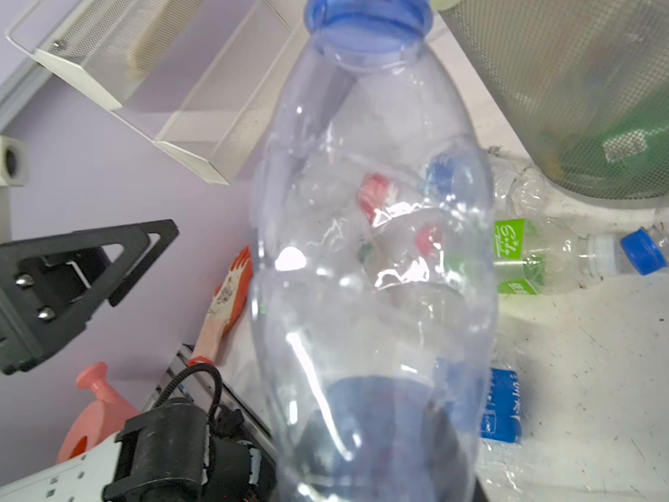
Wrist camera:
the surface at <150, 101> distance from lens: 62 centimetres
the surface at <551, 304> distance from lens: 33 centimetres
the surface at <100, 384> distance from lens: 65 centimetres
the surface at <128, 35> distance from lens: 48 centimetres
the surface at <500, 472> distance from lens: 31 centimetres
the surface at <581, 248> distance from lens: 30 centimetres
